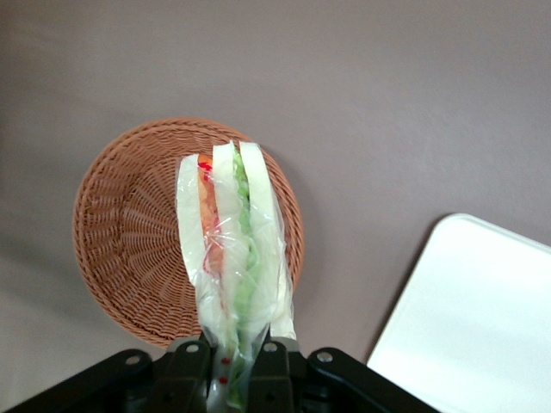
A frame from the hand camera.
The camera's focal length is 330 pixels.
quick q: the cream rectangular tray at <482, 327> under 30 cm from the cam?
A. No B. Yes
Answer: A
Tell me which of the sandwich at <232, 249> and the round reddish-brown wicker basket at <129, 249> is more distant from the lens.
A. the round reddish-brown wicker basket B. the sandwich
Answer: A
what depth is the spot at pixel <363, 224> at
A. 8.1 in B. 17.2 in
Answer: B
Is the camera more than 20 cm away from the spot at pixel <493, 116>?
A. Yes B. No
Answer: A
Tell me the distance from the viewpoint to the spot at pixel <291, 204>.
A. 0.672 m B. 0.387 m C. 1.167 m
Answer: B
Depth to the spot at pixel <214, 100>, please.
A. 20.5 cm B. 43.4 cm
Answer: B
